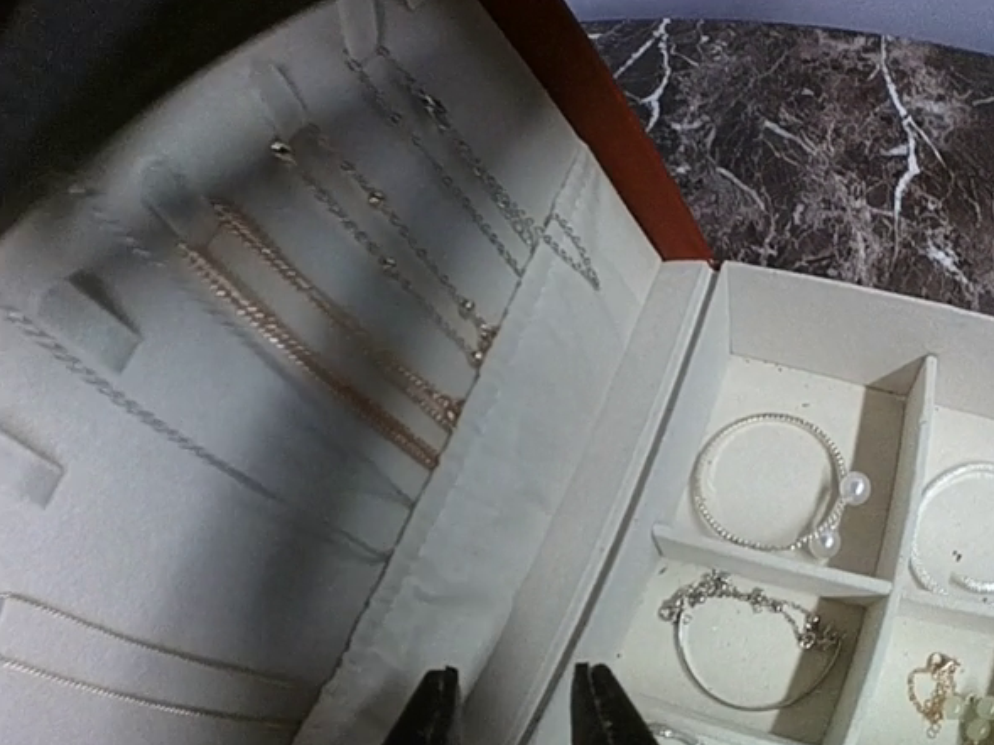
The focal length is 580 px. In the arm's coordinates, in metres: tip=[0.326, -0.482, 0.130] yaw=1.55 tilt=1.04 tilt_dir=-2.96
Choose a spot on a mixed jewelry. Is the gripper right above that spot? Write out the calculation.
Mixed jewelry: pixel (815, 636)
Where the gripper would land: (621, 704)
Gap right in the image: about 0.071 m
Gap up in the image: about 0.013 m
Image right, in the arm's axes = (cos(yaw), sin(yaw)) = (cos(1.55), sin(1.55)) = (0.021, 1.000)
Image up, in the arm's axes = (-sin(yaw), cos(yaw)) = (-1.000, 0.021)
Move = gap right * image right + gap up * image up = 0.071 * (0.021, 1.000) + 0.013 * (-1.000, 0.021) = (-0.012, 0.071) m
Target = tip + move = (0.326, -0.482) + (-0.012, 0.071) = (0.314, -0.411) m
Distance to move = sqrt((-0.012)^2 + 0.071^2) = 0.072 m
Lined up (within 0.02 m)? 0.072 >= 0.02, so no
